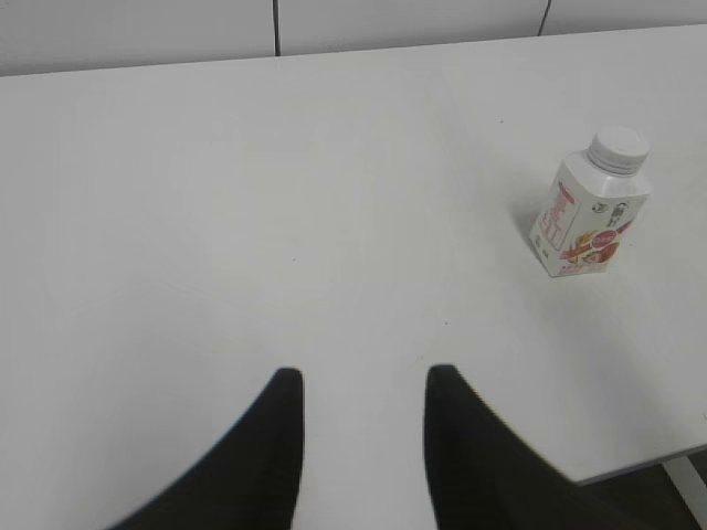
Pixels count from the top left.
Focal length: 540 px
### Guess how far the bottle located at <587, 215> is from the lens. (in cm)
34.1cm

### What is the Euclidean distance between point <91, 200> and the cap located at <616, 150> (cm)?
37.3cm

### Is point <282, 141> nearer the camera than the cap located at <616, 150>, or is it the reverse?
the cap located at <616, 150>

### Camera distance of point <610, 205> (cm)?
33.3cm

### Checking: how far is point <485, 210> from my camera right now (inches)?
17.1in

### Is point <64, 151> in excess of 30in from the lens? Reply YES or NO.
NO

